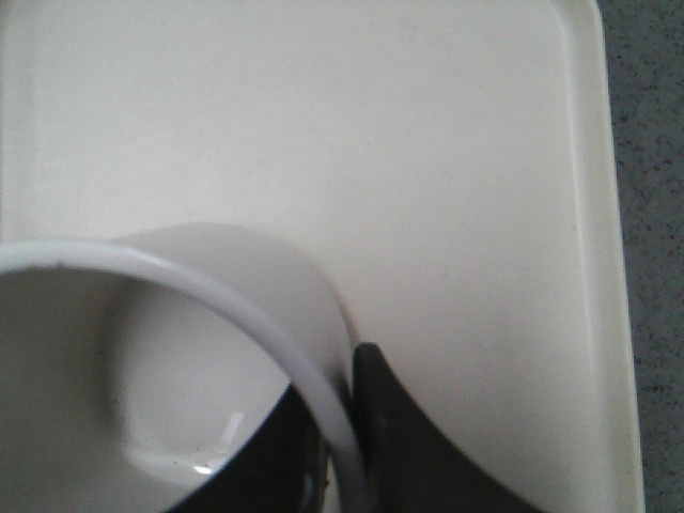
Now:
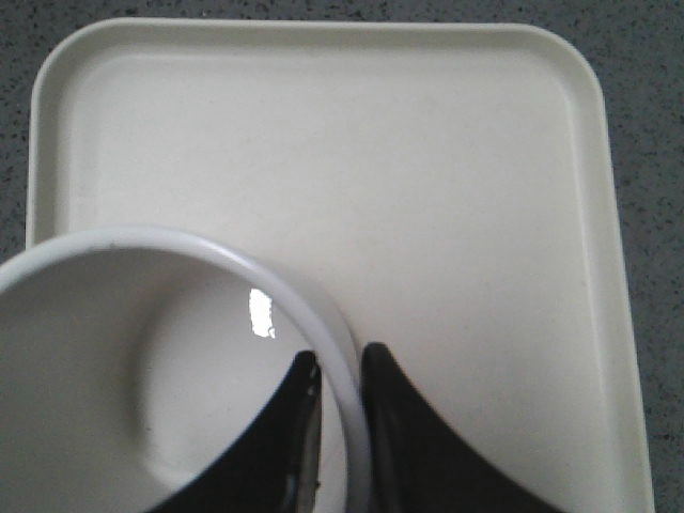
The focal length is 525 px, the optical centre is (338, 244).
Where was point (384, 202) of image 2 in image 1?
[359, 139]
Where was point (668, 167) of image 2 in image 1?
[669, 102]
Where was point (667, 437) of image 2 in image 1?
[656, 389]
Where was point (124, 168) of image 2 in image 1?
[67, 98]
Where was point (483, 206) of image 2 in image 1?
[468, 144]
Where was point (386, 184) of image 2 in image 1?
[362, 119]
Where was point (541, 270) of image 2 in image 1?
[529, 214]
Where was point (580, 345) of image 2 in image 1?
[568, 293]
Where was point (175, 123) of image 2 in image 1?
[125, 47]
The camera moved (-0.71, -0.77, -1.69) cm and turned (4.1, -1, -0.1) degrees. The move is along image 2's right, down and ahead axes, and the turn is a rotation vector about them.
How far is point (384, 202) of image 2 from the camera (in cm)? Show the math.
Match in image 1: (359, 139)
Lens distortion: small
Corrected for the turn = (359, 139) rotated by (-4.1, 1, 0.1) degrees = (368, 178)
Disparity in y = 178 − 202 = -24 px
Pixels from centre = 178 − 244 = -66 px
Depth = (focal length × move down − pixels from centre × move ahead) ÷ disparity = (525 × (-0.77) − (-66) × (-1.69)) ÷ (-24) = (-404.25 − 111.54) ÷ (-24) = -515.79 ÷ (-24) = 21.5 cm
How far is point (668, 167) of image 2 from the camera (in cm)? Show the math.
Match in image 1: (669, 102)
Lens distortion: small
Corrected for the turn = (669, 102) rotated by (-4.1, 1, 0.1) degrees = (677, 141)
Disparity in y = 141 − 167 = -26 px
Pixels from centre = 141 − 244 = -103 px
Depth = (focal length × move down − pixels from centre × move ahead) ÷ disparity = (525 × (-0.77) − (-103) × (-1.69)) ÷ (-26) = (-404.25 − 174.07) ÷ (-26) = -578.32 ÷ (-26) = 22.2 cm
